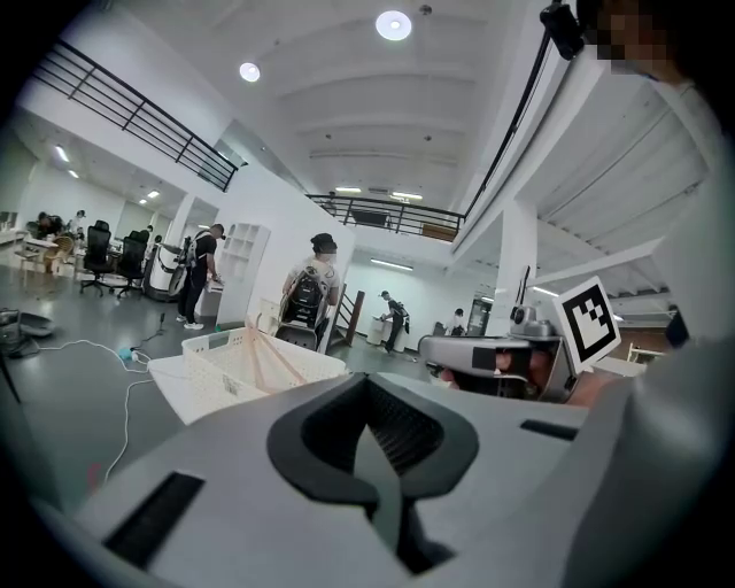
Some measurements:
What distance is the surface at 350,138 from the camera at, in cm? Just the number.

461.2

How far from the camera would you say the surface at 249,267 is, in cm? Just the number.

269.5

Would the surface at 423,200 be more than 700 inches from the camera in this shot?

No

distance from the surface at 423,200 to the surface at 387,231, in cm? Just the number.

444.1

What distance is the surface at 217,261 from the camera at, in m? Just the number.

3.099

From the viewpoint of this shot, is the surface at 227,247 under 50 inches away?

No

